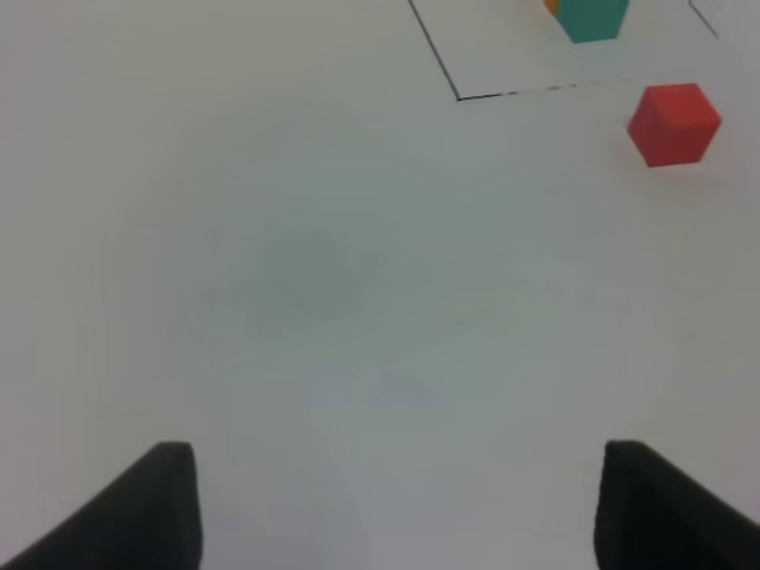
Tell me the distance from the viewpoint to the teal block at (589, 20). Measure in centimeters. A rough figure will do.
I'd say 56 cm.

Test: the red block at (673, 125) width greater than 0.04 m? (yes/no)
yes

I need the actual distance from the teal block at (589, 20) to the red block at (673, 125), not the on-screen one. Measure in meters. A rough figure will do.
Around 0.14 m.

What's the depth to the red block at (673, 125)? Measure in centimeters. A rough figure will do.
The camera is 47 cm from the red block at (673, 125).

